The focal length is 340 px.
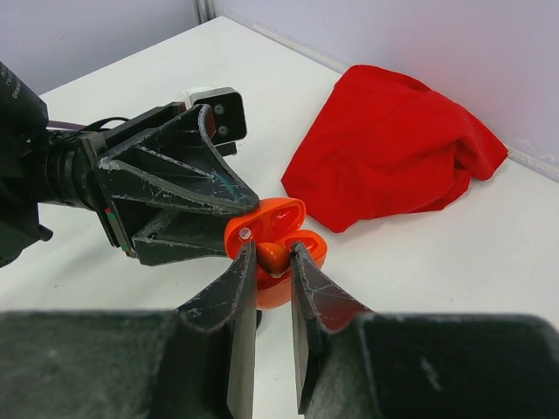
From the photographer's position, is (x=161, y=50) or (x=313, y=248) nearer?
(x=313, y=248)

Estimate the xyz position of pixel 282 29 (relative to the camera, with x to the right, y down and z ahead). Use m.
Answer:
(0.006, -0.335, 0.625)

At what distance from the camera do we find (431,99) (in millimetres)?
430

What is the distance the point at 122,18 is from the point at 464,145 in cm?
62.9

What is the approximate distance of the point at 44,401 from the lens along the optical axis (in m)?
0.029

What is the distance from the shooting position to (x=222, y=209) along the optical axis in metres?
0.158

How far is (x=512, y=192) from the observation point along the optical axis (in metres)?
0.432

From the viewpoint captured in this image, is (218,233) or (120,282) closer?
(218,233)

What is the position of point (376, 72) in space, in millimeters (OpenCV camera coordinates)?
(141, -199, 489)

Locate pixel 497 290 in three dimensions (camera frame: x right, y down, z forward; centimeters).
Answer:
(22.9, 8.4, 35.5)

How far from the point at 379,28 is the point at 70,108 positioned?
1.606 ft

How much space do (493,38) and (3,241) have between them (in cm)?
52.5

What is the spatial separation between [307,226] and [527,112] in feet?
1.020

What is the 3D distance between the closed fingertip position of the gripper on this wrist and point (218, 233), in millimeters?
37

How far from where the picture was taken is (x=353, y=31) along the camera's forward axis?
20.72 inches

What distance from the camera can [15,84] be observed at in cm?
19.9

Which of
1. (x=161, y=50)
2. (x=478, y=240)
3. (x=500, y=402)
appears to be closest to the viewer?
(x=500, y=402)

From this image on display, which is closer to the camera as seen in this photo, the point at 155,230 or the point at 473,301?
the point at 155,230

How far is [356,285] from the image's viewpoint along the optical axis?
35.8cm

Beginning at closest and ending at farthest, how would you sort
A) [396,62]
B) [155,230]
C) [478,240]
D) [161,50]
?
[155,230] < [478,240] < [396,62] < [161,50]

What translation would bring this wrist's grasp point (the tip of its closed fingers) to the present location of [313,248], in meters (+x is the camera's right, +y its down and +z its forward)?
(0.018, 0.002, 0.019)

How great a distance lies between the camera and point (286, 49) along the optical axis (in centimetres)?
63.5

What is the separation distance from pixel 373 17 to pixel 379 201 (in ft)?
0.961

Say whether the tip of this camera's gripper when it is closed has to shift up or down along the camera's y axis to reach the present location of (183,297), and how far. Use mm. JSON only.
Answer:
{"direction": "down", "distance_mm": 72}

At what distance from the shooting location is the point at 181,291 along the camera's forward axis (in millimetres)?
353

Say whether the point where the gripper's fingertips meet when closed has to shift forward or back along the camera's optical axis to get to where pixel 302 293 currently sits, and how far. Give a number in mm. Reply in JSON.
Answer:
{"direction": "back", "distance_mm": 59}

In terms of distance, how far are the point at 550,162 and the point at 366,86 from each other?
0.840 ft
